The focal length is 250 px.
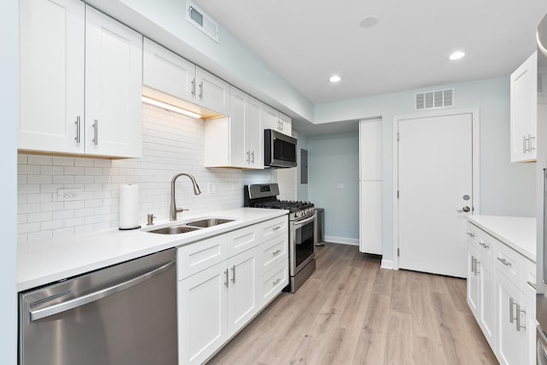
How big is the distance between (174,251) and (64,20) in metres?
1.30

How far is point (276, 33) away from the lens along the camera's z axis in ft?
7.24

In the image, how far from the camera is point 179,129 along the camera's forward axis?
2.34 meters

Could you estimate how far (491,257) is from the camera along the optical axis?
5.63 feet

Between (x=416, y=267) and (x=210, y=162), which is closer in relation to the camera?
(x=210, y=162)

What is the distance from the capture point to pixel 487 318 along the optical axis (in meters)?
1.78

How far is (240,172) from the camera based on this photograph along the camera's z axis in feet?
10.5

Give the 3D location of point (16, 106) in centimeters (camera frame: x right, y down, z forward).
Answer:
(-82, -24, 83)

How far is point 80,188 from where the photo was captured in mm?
1620

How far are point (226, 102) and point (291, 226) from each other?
1.50 metres

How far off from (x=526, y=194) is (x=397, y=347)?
2.59 m

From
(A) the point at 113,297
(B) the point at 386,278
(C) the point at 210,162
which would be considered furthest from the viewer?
(B) the point at 386,278

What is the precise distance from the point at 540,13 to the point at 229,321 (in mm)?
3286

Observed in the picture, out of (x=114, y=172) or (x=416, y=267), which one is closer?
(x=114, y=172)

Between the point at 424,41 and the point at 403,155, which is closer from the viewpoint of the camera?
the point at 424,41

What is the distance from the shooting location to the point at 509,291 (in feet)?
4.68

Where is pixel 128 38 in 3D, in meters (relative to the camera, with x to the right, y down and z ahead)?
(-0.89, -0.89, 1.58)

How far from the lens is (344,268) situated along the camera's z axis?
3653mm

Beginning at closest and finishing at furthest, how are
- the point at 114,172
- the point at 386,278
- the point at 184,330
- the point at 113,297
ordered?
the point at 113,297 → the point at 184,330 → the point at 114,172 → the point at 386,278

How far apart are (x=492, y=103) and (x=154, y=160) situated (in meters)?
3.95

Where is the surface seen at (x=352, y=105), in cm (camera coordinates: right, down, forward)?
(123, -119, 389)

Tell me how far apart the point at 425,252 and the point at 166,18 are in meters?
3.87

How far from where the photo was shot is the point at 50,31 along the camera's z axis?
1233mm
